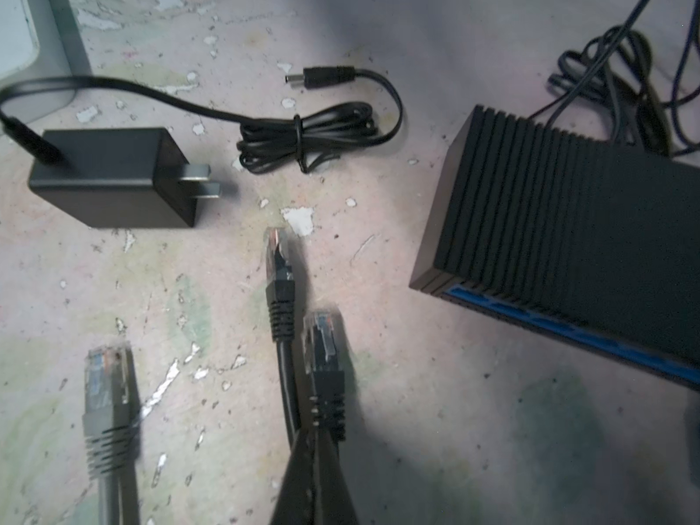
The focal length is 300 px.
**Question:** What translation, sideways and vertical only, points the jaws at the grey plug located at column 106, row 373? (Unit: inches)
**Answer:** Left 3.1 inches, up 0.1 inches.

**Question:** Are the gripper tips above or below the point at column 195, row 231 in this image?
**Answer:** Below.

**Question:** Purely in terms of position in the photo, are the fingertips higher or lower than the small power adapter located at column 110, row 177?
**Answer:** Lower.

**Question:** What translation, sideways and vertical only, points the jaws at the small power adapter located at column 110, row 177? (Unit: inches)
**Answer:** Left 2.8 inches, up 2.7 inches.

